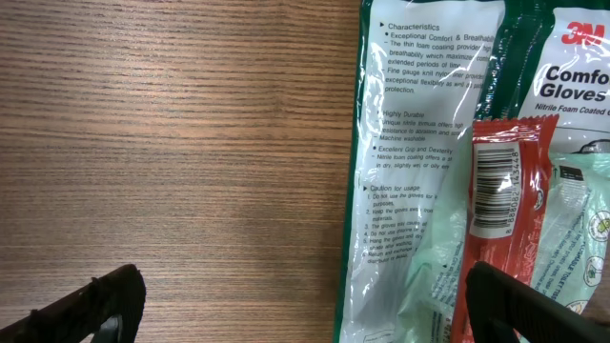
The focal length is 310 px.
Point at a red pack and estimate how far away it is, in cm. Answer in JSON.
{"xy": [511, 162], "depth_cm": 9.8}
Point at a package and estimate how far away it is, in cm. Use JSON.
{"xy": [426, 38], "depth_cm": 12.3}
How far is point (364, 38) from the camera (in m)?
0.125
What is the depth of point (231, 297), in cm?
16.6
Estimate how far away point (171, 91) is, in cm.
13.8
